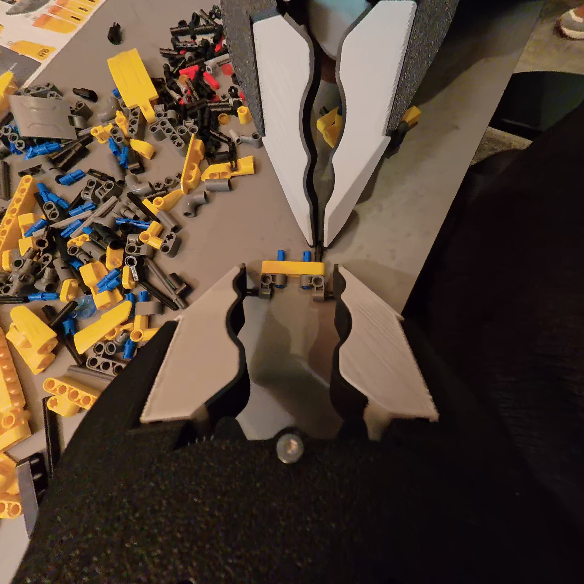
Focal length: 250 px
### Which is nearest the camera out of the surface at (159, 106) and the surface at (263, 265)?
surface at (263, 265)

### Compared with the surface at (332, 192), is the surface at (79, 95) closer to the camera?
no

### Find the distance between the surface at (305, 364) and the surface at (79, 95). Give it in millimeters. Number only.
268

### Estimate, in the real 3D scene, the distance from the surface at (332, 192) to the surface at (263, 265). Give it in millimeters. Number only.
58

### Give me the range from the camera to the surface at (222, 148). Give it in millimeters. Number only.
180

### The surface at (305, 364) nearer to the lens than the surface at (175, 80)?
yes

